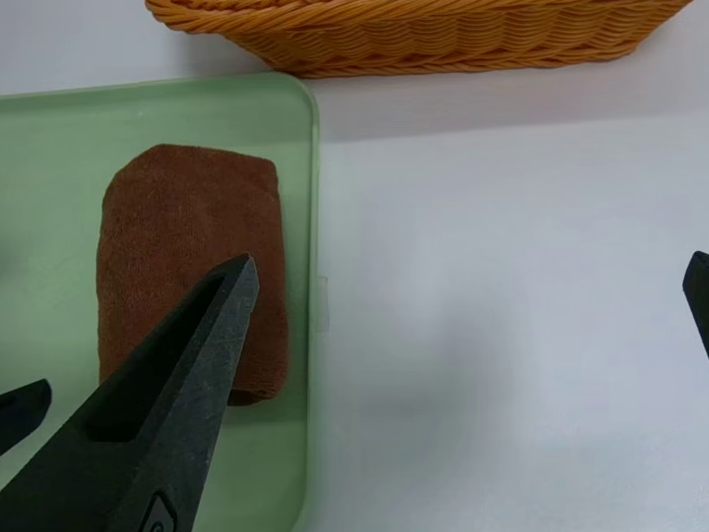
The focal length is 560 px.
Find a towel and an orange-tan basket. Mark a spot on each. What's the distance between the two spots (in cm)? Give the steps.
Towel: at (191, 208), depth ≈ 25.4 cm
Orange-tan basket: at (329, 28), depth ≈ 26.3 cm
Gap across the image ≈ 10.5 cm
Depth gap = 26.3 - 25.4 = 0.9 cm
Distance = √(gap across the image² + depth gap²) = √(10.5² + 0.9²) = 10.5 cm
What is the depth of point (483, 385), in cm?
27.5
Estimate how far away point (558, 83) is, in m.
0.33
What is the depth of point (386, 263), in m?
0.30
